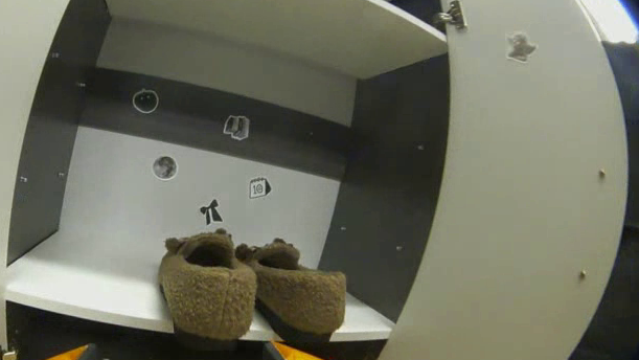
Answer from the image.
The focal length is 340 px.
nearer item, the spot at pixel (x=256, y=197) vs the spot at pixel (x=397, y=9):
the spot at pixel (x=397, y=9)
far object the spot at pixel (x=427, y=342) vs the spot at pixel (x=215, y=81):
the spot at pixel (x=215, y=81)
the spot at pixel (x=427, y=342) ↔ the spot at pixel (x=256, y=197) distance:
0.397m
